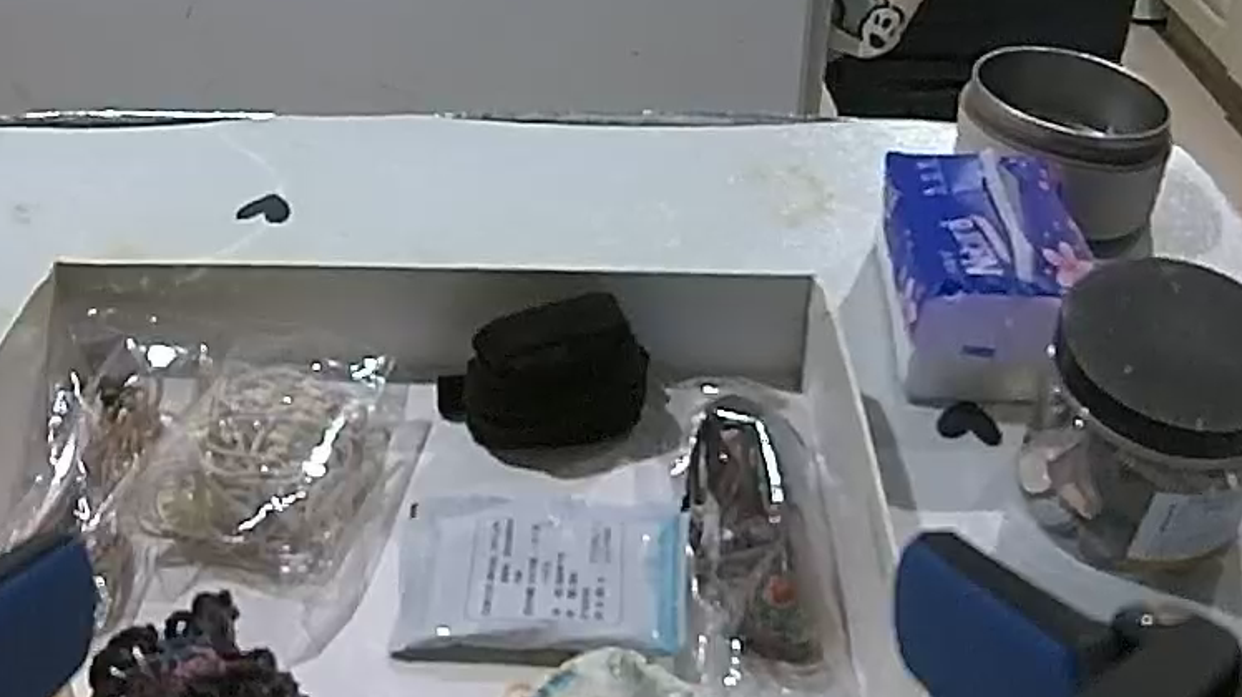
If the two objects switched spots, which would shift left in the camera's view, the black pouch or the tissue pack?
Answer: the tissue pack
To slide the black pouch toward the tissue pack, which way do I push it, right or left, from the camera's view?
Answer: right
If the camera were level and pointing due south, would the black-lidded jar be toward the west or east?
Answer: west
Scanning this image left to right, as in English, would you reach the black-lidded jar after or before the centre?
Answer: after
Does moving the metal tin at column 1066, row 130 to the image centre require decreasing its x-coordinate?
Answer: yes
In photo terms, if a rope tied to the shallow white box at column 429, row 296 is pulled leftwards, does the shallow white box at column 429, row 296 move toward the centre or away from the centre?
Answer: away from the centre
